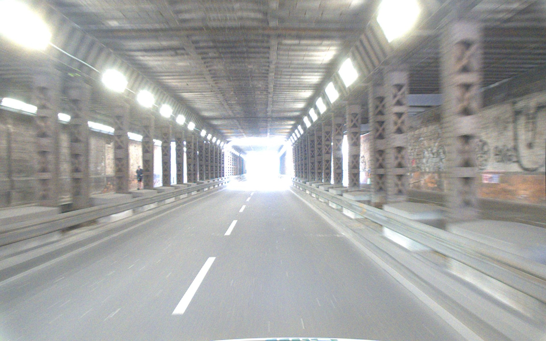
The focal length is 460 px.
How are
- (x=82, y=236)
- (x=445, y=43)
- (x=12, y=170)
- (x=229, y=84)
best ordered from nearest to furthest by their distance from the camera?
(x=445, y=43)
(x=82, y=236)
(x=229, y=84)
(x=12, y=170)

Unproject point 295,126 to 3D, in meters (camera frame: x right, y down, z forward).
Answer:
(1.38, -3.06, 35.95)

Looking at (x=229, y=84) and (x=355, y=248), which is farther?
(x=229, y=84)

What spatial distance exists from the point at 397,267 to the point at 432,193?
1594 cm

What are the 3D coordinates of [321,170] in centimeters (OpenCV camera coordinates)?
(250, 15, 2579)

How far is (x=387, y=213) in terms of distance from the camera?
29.8ft

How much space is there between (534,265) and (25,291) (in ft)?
20.2

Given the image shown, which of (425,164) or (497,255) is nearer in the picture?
(497,255)

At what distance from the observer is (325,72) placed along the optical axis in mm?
15973

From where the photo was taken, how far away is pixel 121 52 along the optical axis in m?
13.0

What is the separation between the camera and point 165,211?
57.1ft

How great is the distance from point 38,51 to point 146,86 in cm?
787

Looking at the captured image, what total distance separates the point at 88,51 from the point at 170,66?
322cm

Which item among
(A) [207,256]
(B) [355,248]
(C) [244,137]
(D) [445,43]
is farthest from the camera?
(C) [244,137]

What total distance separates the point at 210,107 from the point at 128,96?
29.2 feet

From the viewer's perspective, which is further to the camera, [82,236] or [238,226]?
[238,226]

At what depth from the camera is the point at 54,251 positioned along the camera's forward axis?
839 cm

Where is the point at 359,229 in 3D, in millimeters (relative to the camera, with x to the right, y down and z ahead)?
(1916, 1375, 10797)

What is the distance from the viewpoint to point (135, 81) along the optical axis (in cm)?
1586

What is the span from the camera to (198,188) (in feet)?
92.9

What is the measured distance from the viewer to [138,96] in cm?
1621

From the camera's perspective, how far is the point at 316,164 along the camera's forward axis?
29.2m

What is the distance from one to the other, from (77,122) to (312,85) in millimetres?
9483
